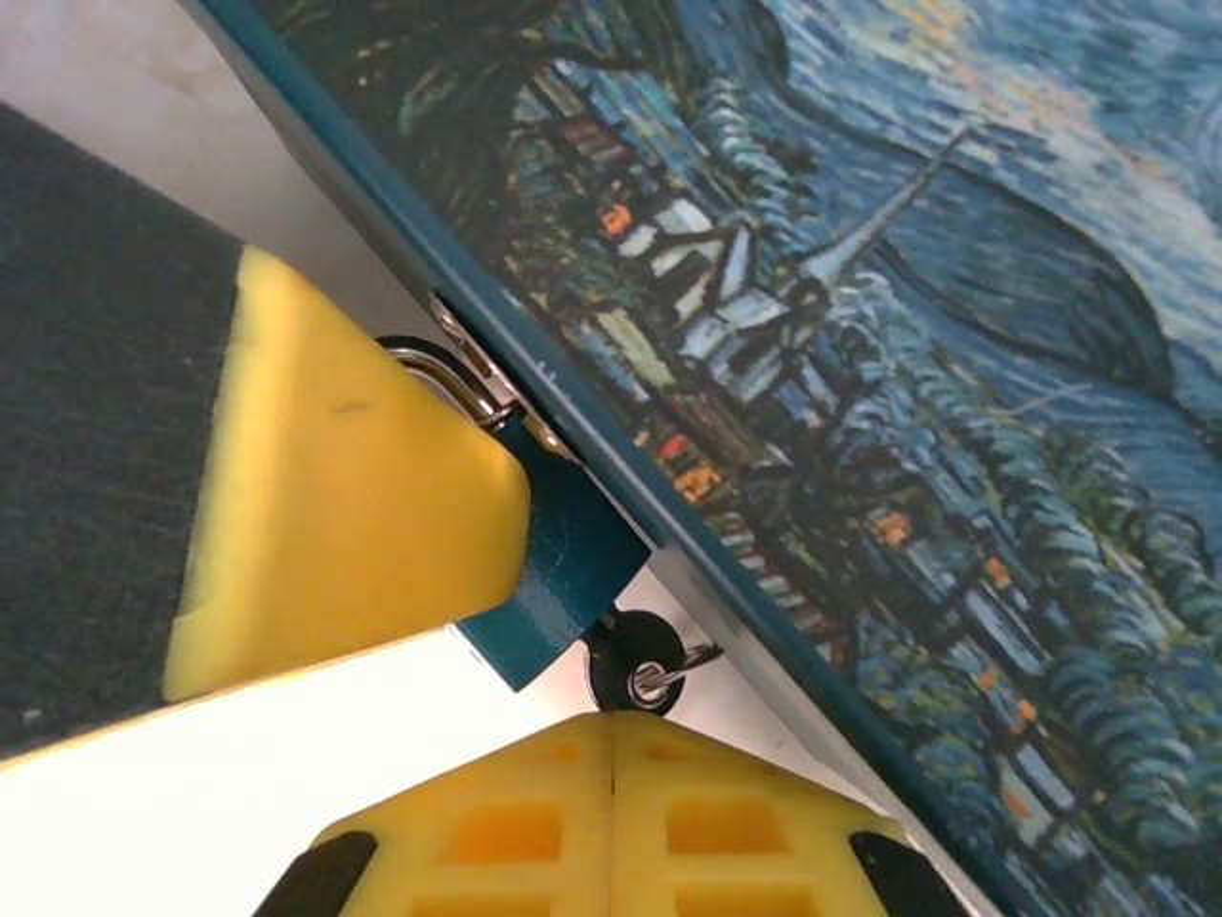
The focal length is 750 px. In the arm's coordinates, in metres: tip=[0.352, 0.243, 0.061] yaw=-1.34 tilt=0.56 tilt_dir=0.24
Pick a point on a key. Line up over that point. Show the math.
Key: at (632, 671)
Spot straight below the gripper: (615, 708)
Error right in the image ≈ 0.002 m
Error up in the image ≈ 0.006 m
Image right, in the arm's axes = (cos(yaw), sin(yaw)) = (cos(-1.34), sin(-1.34)) = (0.229, -0.973)
Image up, in the arm's axes = (-sin(yaw), cos(yaw)) = (0.973, 0.229)
Move = error right × image right + error up × image up = 0.002 × (0.229, -0.973) + 0.006 × (0.973, 0.229) = (0.006, -0.001) m
New position = tip + move = (0.352, 0.243) + (0.006, -0.001) = (0.358, 0.242) m
Distance to move = √(0.006² + (-0.001)²) = 0.006 m
Lined up before the move (within 0.02 m)? 0.006 < 0.02, so yes
